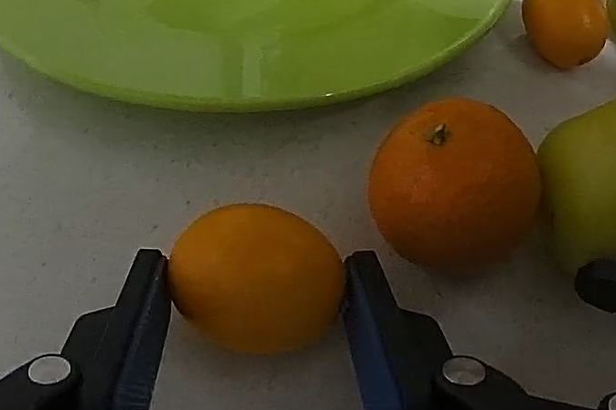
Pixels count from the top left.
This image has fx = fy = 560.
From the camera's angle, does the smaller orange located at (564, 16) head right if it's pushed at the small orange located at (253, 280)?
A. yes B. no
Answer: B
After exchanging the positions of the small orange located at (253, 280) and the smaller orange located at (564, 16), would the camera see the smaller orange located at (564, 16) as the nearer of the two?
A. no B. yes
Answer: B
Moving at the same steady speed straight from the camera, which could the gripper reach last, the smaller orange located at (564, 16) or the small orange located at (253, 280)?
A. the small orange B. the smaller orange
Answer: B
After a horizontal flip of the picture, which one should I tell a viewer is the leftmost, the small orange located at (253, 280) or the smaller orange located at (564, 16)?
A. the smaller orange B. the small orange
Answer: A
